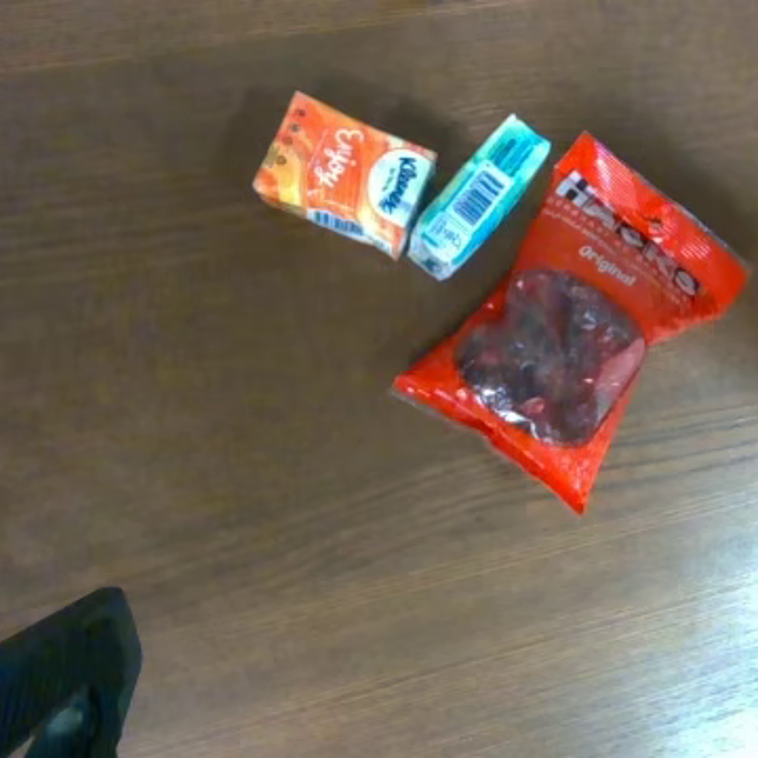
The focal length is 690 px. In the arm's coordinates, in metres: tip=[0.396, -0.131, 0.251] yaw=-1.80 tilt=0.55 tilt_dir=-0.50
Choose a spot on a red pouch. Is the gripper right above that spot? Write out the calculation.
Red pouch: at (624, 274)
Spot straight below the gripper: (391, 482)
Offset right in the image ≈ 0.111 m
Offset up in the image ≈ 0.105 m
Image right, in the arm's axes = (cos(yaw), sin(yaw)) = (cos(-1.80), sin(-1.80)) = (-0.227, -0.974)
Image up, in the arm's axes = (-sin(yaw), cos(yaw)) = (0.974, -0.227)
Move = offset right · image right + offset up · image up = 0.111 · (-0.227, -0.974) + 0.105 · (0.974, -0.227) = (0.077, -0.132) m
Goal = tip + move = (0.396, -0.131) + (0.077, -0.132) = (0.473, -0.263) m
Distance to move = √(0.077² + (-0.132)²) = 0.153 m
Lined up (within 0.02 m)? 0.153 ≥ 0.02, so no
